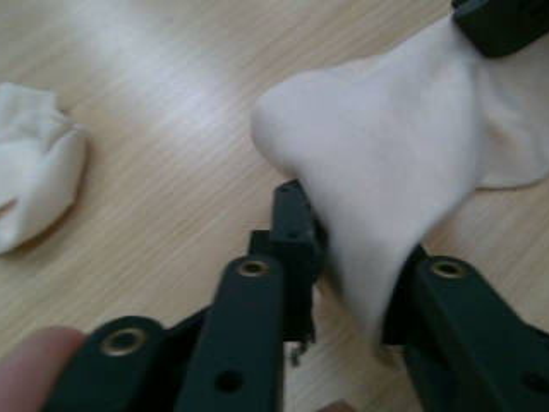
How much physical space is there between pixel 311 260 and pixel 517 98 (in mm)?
103

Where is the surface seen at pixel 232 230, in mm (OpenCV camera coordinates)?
(-16, 10, 147)

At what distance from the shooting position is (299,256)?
0.077 metres

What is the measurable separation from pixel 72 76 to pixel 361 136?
231 mm

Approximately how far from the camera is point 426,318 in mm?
65

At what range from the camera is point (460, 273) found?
6.9cm

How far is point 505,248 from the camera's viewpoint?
0.379 feet

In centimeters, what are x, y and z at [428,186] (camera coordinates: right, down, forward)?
(3.6, -0.5, 8.6)

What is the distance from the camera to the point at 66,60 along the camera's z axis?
10.46 inches

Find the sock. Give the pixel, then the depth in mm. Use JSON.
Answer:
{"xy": [405, 162], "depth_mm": 90}

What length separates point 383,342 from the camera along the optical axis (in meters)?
0.078

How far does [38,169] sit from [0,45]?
22.3cm

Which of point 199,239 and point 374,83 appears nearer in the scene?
point 374,83

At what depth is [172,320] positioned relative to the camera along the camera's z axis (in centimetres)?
13.2

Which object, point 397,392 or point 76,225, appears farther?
point 76,225

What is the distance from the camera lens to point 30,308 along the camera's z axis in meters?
0.152

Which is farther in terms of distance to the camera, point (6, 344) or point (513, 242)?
point (6, 344)

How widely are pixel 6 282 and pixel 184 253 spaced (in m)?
0.083
